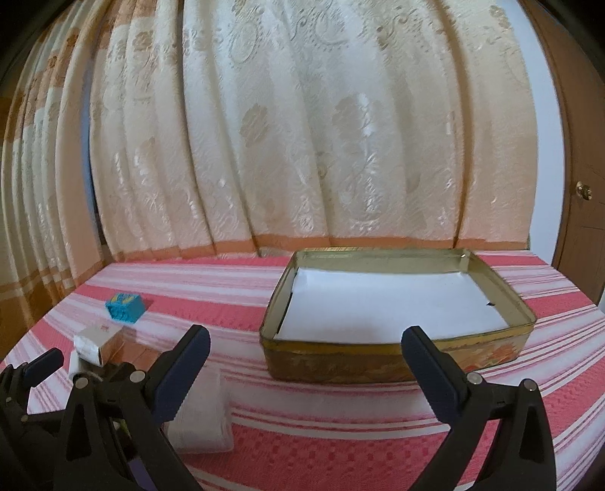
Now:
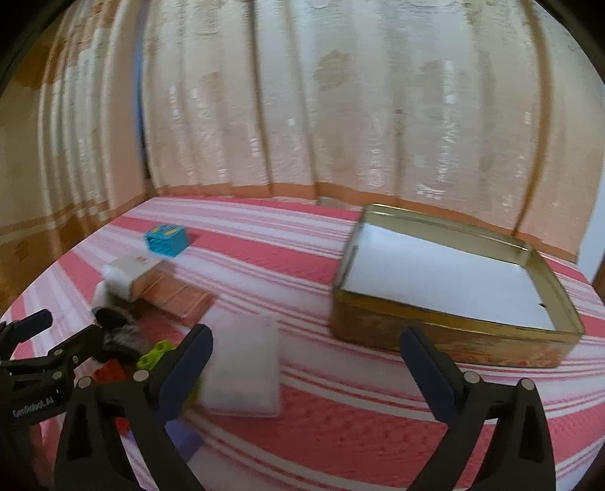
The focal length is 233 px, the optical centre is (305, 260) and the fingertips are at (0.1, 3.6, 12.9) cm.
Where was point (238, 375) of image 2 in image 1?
[193, 419]
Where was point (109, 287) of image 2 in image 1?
[81, 354]
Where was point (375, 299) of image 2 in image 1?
[297, 343]
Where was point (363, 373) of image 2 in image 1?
[303, 406]
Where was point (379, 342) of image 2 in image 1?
[314, 377]
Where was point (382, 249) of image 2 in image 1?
[317, 291]
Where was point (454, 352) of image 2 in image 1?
[389, 375]
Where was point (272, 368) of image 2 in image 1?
[223, 412]
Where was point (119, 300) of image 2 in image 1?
[90, 365]
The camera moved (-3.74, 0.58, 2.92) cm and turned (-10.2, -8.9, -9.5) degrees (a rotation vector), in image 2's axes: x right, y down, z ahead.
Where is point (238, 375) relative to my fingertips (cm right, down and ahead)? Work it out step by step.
Match in image 1: (193, 419)
Lens distortion: too large to triangulate
Estimated depth ≈ 14.5 cm
Right of the camera ≈ -4.7 cm
Down from the camera ≈ 8.1 cm
From the fingertips = (right, down, depth) - fingertips = (-4.7, 8.1, 14.5) - (0.1, 3.6, 12.9) = (-4.8, 4.5, 1.6) cm
Between the fingers? no
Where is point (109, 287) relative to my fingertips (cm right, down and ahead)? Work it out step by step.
Match in image 1: (81, 354)
Lens distortion: too large to triangulate
Estimated depth ≈ 17.5 cm
Right of the camera ≈ -20.1 cm
Down from the camera ≈ 2.8 cm
From the fingertips = (right, down, depth) - fingertips = (-20.1, 2.8, 17.5) - (0.1, 3.6, 12.9) = (-20.2, -0.8, 4.6) cm
Between the fingers? no
